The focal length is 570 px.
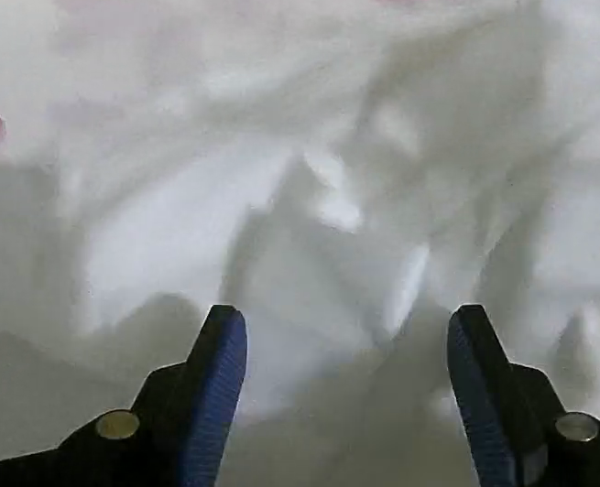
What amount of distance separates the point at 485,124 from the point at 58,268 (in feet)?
0.535

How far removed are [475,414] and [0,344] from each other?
14.3 centimetres

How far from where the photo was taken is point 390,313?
0.547ft

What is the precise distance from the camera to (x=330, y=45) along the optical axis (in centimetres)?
22.5

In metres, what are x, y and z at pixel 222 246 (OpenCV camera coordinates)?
(-0.025, 0.001, 0.179)

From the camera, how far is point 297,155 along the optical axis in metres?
0.197

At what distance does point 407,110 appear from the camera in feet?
0.678

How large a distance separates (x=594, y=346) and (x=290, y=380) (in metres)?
0.094

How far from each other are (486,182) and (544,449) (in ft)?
0.427

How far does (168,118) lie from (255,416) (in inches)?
4.54

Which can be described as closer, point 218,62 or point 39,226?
point 39,226

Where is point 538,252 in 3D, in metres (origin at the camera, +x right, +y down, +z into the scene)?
(0.079, 0.004, 0.176)

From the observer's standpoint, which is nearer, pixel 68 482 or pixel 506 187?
pixel 68 482

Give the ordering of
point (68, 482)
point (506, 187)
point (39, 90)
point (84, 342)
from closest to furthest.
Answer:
point (68, 482) < point (84, 342) < point (506, 187) < point (39, 90)

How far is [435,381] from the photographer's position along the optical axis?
156 millimetres

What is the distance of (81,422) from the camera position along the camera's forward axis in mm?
151

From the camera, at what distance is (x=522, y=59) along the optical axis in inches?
8.72

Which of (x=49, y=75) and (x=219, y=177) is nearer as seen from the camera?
(x=219, y=177)

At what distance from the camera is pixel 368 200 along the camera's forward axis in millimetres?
187

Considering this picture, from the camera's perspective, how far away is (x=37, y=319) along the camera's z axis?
0.546 feet

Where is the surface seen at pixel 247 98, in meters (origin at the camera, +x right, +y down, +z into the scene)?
(-0.021, -0.055, 0.211)

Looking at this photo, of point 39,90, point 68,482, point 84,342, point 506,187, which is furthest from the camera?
point 39,90

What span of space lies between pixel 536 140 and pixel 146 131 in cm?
14.8
